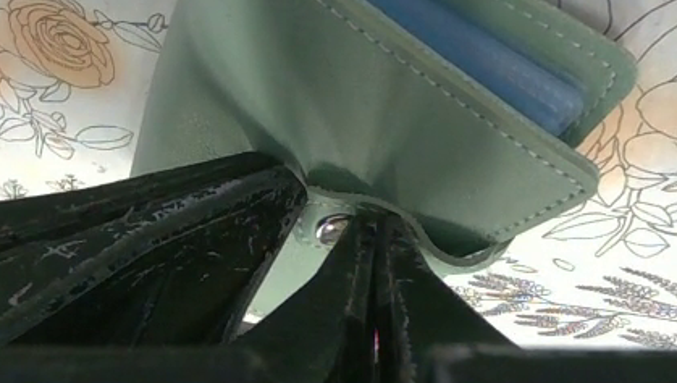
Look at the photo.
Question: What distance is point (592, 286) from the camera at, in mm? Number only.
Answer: 165

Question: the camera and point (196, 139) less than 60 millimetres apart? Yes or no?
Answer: no

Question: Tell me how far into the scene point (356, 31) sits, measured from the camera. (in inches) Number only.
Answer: 4

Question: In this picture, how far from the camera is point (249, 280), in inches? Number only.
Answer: 6

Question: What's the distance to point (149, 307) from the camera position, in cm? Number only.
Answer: 12

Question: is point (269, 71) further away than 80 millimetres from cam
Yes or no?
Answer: yes

